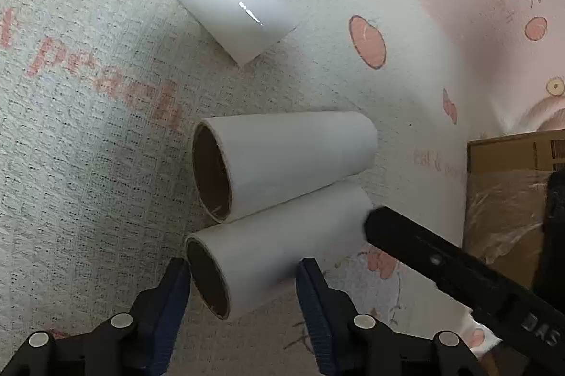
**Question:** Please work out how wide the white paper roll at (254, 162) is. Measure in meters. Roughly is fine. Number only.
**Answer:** 0.04

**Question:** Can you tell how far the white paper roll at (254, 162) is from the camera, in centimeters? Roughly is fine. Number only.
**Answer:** 11

